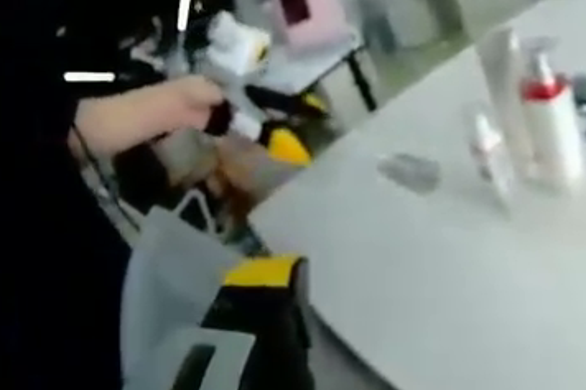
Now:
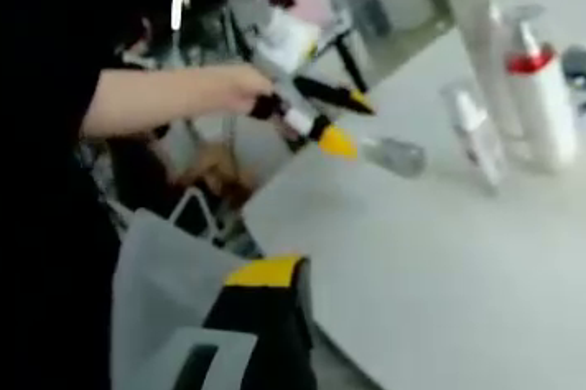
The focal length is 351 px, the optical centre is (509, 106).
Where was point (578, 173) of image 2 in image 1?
[584, 194]
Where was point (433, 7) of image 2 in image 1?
[439, 27]
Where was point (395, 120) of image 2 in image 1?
[410, 137]
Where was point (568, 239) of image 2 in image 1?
[574, 253]
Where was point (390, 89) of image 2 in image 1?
[404, 107]
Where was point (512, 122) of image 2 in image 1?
[524, 144]
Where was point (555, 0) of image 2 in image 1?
[562, 29]
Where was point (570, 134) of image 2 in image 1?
[577, 157]
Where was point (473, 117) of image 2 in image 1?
[489, 138]
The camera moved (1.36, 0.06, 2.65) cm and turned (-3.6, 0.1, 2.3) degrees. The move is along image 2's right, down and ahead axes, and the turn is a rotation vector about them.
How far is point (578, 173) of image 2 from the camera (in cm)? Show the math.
Same point in image 1: (584, 194)
Lens distortion: small
With the camera's turn undone = (584, 194) rotated by (3.6, -0.1, -2.3) degrees = (585, 168)
Parallax in x = 585 − 578 = 7 px, too small to triangulate
Depth by eye ≈ 34.4 cm
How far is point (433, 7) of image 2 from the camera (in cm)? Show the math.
Same point in image 1: (439, 27)
Lens distortion: small
With the camera's turn undone = (439, 27) rotated by (3.6, -0.1, -2.3) degrees = (434, 6)
Parallax in x = 434 − 433 = 1 px, too small to triangulate
Depth by eye ≈ 379.1 cm
